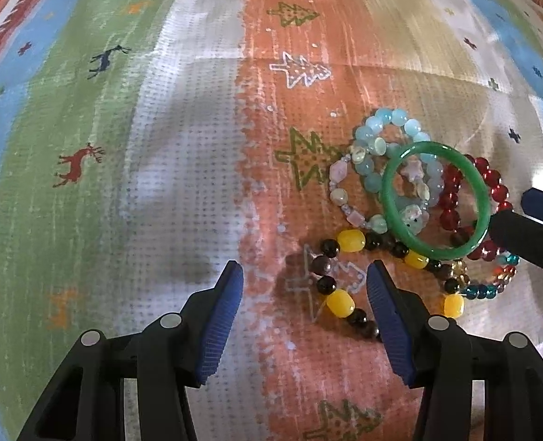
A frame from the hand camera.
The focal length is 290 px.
Give me the range from the camera to the surface at 333,430. Measure in mm. Reply in plain English.
Answer: Approximately 116 mm.
which one closer to camera, the surface at 274,397 or the surface at 458,141? Reply in plain English.
Answer: The surface at 274,397 is nearer.
For this image, determine the depth of the surface at 474,256. Measure in mm. Reply in plain English.
Answer: Roughly 140 mm from the viewpoint.
Range to the surface at 255,129 in mm? Reply in plain English.
Answer: Approximately 156 mm.
